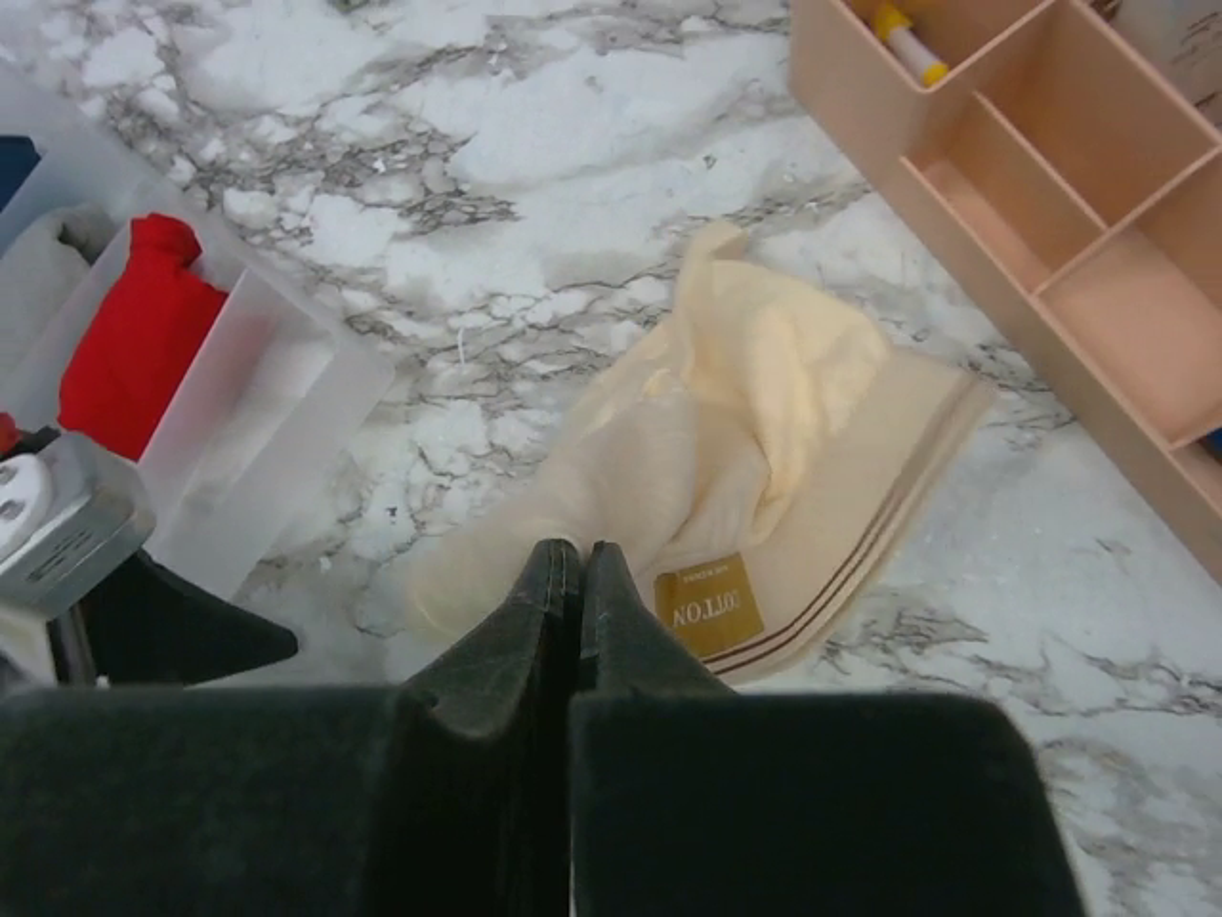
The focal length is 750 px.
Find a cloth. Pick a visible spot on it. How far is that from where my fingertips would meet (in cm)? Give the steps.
Where the fingertips would meet: pixel (587, 562), depth ≈ 14.9 cm
Cloth: pixel (149, 325), depth ≈ 37.1 cm
Ahead = object depth - fingertip depth = 37.1 - 14.9 = 22.2 cm
Right of the fingertips ≈ -22.8 cm
Down from the fingertips ≈ -8.9 cm
Total distance = sqrt(ahead^2 + right^2 + down^2) = sqrt(22.2^2 + (-22.8)^2 + (-8.9)^2) = 33.0 cm
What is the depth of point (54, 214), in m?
0.421
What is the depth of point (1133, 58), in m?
0.260
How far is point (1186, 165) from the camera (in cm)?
26.3
